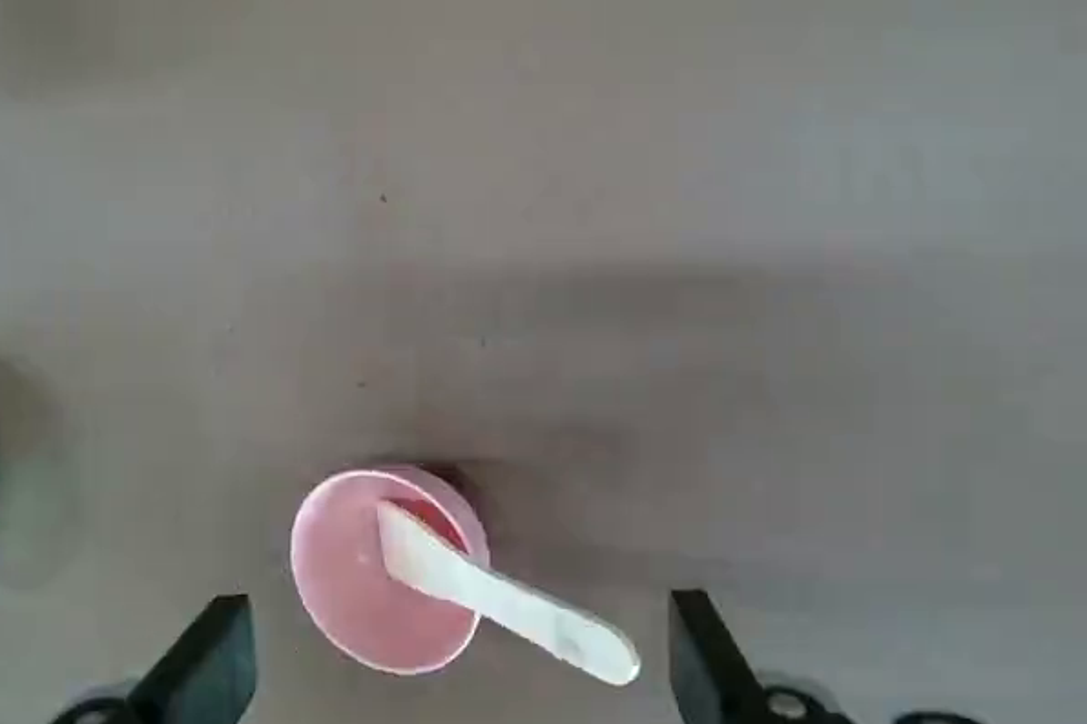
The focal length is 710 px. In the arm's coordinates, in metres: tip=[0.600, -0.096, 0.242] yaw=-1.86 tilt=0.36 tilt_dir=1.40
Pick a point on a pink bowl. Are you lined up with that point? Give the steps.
Pink bowl: pixel (391, 628)
Going straight down, the gripper lands at: (649, 383)
Gap right in the image ≈ -0.143 m
Gap up in the image ≈ -0.150 m
Image right, in the arm's axes = (cos(yaw), sin(yaw)) = (cos(-1.86), sin(-1.86)) = (-0.285, -0.958)
Image up, in the arm's axes = (-sin(yaw), cos(yaw)) = (0.958, -0.285)
Move = gap right × image right + gap up × image up = -0.143 × (-0.285, -0.958) + (-0.150) × (0.958, -0.285) = (-0.103, 0.180) m
Target = tip + move = (0.600, -0.096) + (-0.103, 0.180) = (0.497, 0.084) m
Length of the move = √((-0.103)² + 0.180²) = 0.207 m
Lined up (within 0.02 m)? 0.207 ≥ 0.02, so no
